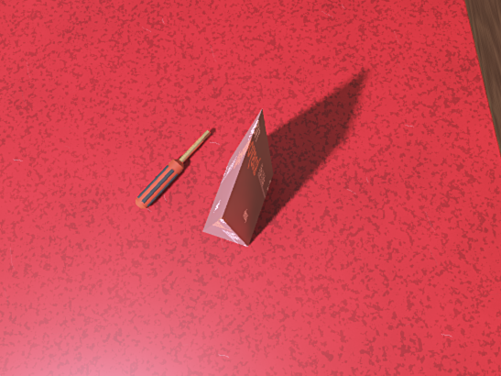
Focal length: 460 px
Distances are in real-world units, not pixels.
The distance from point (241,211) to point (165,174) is 12.0 centimetres.
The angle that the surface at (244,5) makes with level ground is 0 deg.
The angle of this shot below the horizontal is 76 deg.
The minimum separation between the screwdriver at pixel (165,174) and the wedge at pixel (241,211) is 2.7 centimetres.
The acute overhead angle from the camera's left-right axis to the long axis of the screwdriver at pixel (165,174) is 49 deg.
